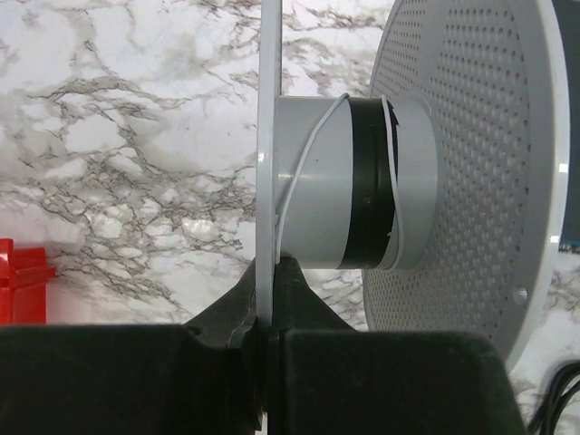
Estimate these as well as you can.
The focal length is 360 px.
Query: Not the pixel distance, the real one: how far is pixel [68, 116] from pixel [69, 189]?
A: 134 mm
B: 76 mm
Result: B
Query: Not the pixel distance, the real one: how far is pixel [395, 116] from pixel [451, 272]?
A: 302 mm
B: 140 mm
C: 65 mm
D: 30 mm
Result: C
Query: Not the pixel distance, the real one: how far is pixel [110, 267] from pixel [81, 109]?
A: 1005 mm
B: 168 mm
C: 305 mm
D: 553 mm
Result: B
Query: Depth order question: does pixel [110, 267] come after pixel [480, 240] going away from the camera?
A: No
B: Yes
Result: B
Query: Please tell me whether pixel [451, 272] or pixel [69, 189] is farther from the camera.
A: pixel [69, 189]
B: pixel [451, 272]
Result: A
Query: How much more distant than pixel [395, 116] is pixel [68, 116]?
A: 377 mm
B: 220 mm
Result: B
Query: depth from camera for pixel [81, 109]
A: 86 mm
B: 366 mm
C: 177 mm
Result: B
